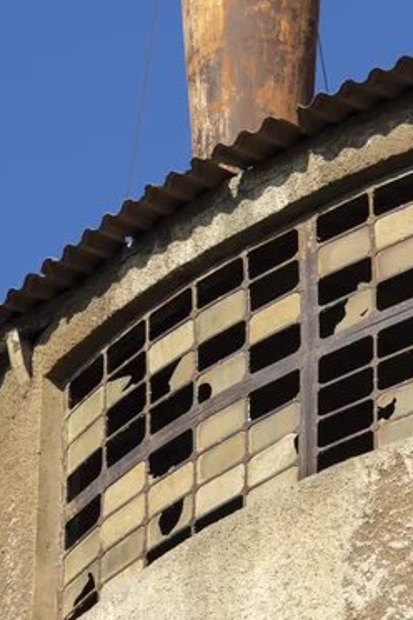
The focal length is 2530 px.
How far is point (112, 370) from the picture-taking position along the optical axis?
1397 centimetres

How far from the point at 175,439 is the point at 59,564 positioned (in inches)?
41.3

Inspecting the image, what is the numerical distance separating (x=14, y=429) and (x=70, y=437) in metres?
0.41

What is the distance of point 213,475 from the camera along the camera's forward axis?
42.7ft

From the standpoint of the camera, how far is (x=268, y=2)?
16.5 meters

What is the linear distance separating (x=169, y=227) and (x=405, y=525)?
2.60 meters

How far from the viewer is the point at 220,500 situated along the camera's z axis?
42.3 ft

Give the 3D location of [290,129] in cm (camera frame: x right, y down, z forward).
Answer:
(44, -95, 1321)

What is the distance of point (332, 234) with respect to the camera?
43.4 ft

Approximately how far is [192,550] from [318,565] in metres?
0.83

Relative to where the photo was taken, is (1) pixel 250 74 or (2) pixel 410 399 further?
(1) pixel 250 74

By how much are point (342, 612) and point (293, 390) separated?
1452 millimetres

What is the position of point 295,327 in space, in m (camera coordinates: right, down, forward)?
(0.46, 0.09, 13.05)

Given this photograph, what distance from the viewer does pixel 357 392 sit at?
1274 centimetres

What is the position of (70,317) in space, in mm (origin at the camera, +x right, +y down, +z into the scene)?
(-761, 42, 14179)

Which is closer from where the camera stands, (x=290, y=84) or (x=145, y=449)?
(x=145, y=449)

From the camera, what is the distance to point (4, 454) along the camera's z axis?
1435cm

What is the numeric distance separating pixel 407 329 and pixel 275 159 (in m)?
1.31

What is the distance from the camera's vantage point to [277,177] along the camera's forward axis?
1333cm

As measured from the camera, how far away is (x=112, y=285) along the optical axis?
14.0 meters

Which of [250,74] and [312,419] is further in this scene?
[250,74]
